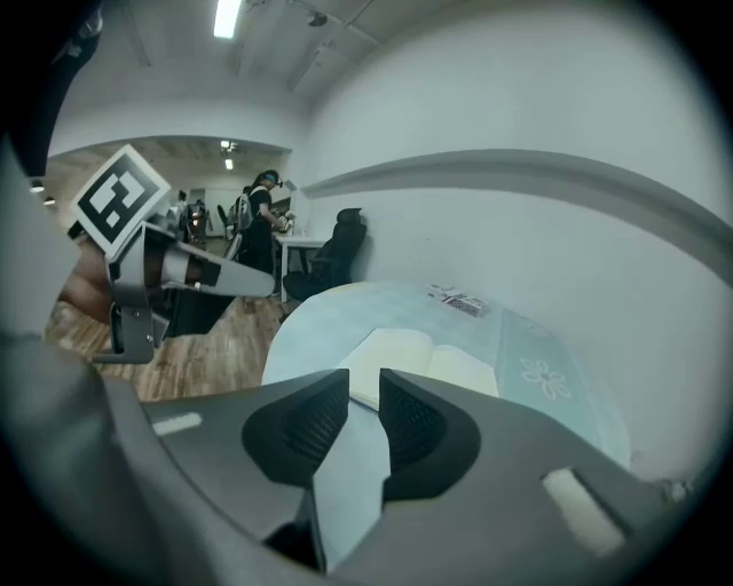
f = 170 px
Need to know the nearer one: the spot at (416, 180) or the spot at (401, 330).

The spot at (401, 330)

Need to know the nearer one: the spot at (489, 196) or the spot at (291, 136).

The spot at (489, 196)

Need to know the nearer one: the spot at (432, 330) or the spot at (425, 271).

The spot at (432, 330)

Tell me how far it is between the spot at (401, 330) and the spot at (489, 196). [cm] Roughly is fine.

89cm

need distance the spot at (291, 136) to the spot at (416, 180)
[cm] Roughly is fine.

242cm

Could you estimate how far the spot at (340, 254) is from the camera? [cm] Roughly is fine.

143cm

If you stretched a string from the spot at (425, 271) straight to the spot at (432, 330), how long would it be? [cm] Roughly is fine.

73cm

